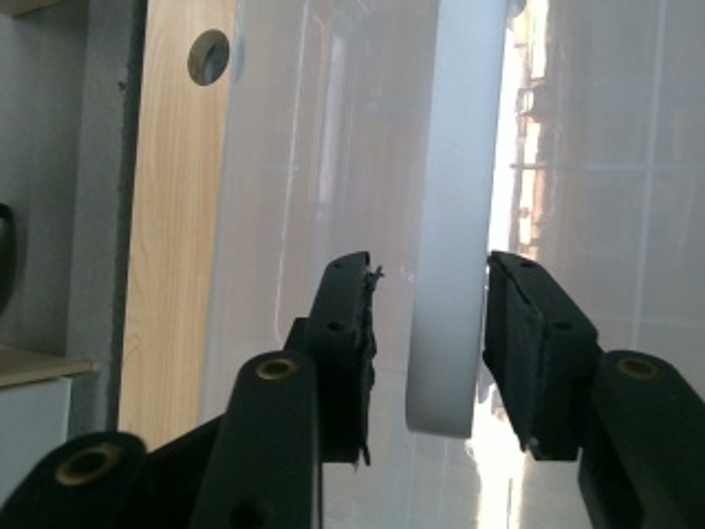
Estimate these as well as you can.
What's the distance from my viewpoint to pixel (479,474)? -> It's about 29.4 cm away.
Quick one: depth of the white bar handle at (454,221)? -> 7.0 cm or so.
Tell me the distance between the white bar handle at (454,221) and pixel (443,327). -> Around 1.6 cm, point to point.
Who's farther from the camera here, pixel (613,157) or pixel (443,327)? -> Pixel (613,157) sits farther back.
